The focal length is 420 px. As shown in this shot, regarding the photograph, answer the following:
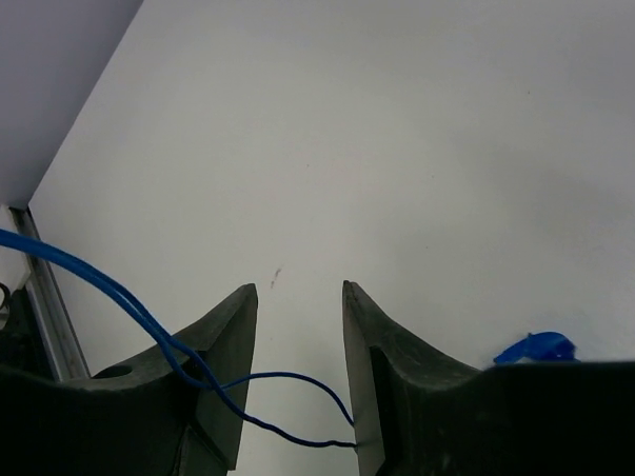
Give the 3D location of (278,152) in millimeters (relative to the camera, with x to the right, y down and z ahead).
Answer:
(-28, -61, 294)

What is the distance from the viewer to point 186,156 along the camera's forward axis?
360 mm

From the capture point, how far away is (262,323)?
0.853ft

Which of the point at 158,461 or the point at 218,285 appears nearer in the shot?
the point at 158,461

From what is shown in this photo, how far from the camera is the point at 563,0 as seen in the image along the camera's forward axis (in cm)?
20.5

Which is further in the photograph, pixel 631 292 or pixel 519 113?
pixel 519 113

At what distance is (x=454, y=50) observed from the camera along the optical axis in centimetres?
23.4

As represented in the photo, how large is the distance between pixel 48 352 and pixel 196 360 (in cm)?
40.2

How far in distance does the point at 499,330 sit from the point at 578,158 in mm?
83

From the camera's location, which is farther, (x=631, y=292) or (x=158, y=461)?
(x=631, y=292)

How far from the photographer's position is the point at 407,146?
0.769 ft

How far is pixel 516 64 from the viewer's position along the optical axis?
0.689ft

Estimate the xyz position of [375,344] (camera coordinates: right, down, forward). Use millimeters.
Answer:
(12, 23, 89)

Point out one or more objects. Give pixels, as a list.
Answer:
- thin blue cable (80, 271)

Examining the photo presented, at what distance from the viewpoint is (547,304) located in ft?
0.57

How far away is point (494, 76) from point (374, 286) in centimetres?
12.6

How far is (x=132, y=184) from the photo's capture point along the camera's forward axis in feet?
1.32

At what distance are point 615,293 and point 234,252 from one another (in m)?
0.22
